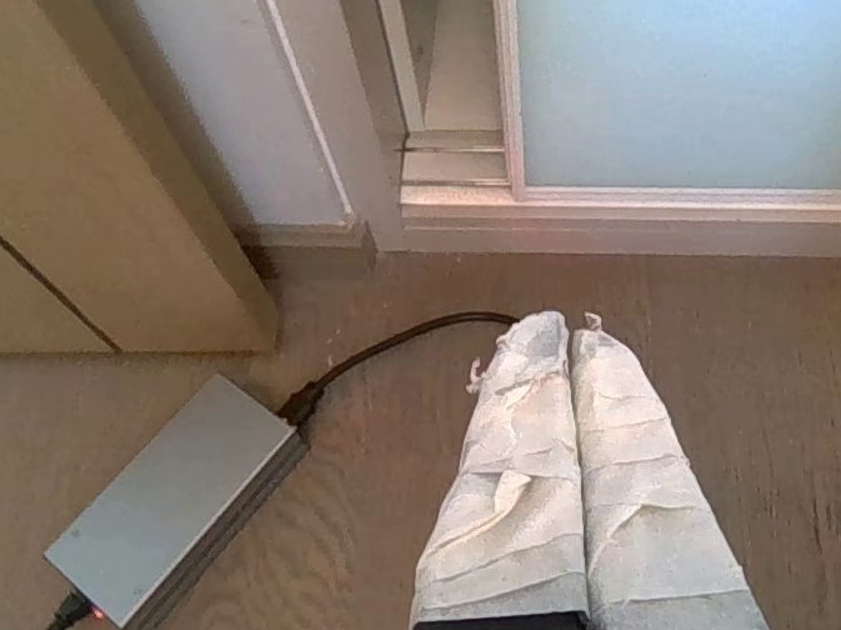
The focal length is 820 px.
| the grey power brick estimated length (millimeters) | 215 |
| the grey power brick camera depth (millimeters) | 705 |
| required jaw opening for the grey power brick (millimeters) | 114 |
